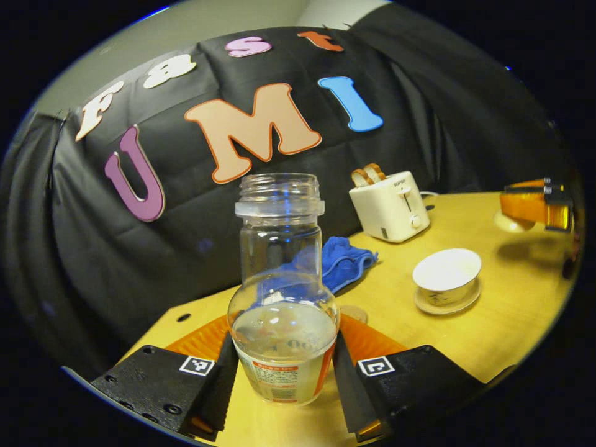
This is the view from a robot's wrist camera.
**Which is nearer to the camera, would you say: pixel 416,142 or pixel 388,328?**
pixel 388,328

**Which of these two is further from the camera: pixel 164,351, pixel 210,114?**
pixel 210,114

**Tell me the distance between the camera and pixel 284,259. In meters, please.**
0.085 m

**How much depth separates pixel 307,272 from pixel 151,144 in meters?**
0.368 m

